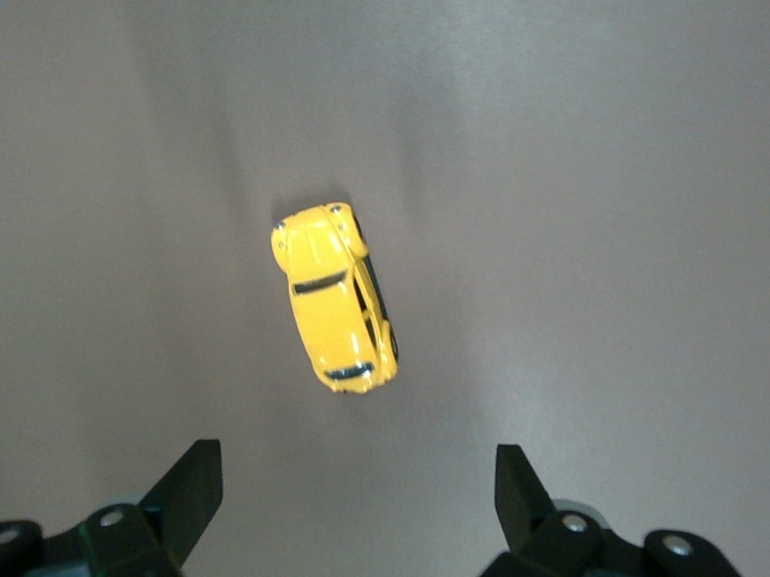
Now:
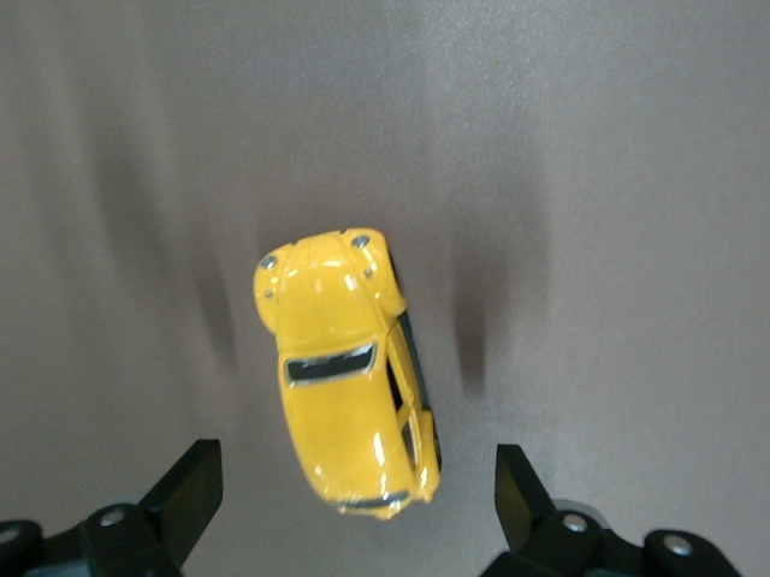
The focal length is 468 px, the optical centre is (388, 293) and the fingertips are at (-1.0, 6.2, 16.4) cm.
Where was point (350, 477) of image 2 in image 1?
[336, 351]
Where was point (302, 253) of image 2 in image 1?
[300, 219]
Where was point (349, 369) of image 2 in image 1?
[331, 284]
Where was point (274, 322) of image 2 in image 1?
[285, 261]
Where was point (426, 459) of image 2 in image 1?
[386, 350]
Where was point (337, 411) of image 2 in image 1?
[325, 309]
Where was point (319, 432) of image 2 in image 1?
[315, 322]
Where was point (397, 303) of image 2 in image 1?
[361, 248]
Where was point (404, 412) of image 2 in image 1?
[367, 312]
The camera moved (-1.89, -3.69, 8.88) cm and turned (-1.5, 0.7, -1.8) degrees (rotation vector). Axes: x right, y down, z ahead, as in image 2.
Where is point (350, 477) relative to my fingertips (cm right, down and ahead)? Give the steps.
Same point in image 1: (336, 351)
Lens distortion: small
Without the rotation = (336, 351) rotated by (1.5, -0.7, 1.8) degrees = (329, 337)
Parallax in y = 337 - 477 = -140 px
Pixels from centre = 337 - 293 = 44 px
Depth = (focal length · move down - pixels from centre · move ahead) / parallax = (468 · (-3.69) - 44 · 8.88) / (-140) = (-1726.92 - 390.72) / (-140) = -2117.64 / (-140) = 15.1 cm
Right of the camera = (x - centre x) · depth / focal length = (350 - 388) · 15.1 / 468 = -1.2 cm
Down from the camera = (y - centre y) · depth / focal length = (477 - 293) · 15.1 / 468 = 5.9 cm
Offset = (right, down, depth) - fingertips = (-1.2, 5.9, 15.1) - (-1.0, 6.2, 16.4) = (-0.2, -0.3, -1.3) cm
Between the fingers? yes
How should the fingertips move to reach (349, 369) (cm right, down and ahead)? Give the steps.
Same point in image 1: (331, 284)
Lens distortion: small
Without the rotation = (331, 284) rotated by (1.5, -0.7, 1.8) degrees = (326, 270)
Parallax in y = 270 - 369 = -99 px
Pixels from centre = 270 - 293 = -23 px
Depth = (focal length · move down - pixels from centre · move ahead) / parallax = (468 · (-3.69) - (-23) · 8.88) / (-99) = (-1726.92 - (-204.24)) / (-99) = -1522.68 / (-99) = 15.4 cm
Right of the camera = (x - centre x) · depth / focal length = (349 - 388) · 15.4 / 468 = -1.3 cm
Down from the camera = (y - centre y) · depth / focal length = (369 - 293) · 15.4 / 468 = 2.5 cm
Offset = (right, down, depth) - fingertips = (-1.3, 2.5, 15.4) - (-1.0, 6.2, 16.4) = (-0.3, -3.7, -1.0) cm
Between the fingers? no
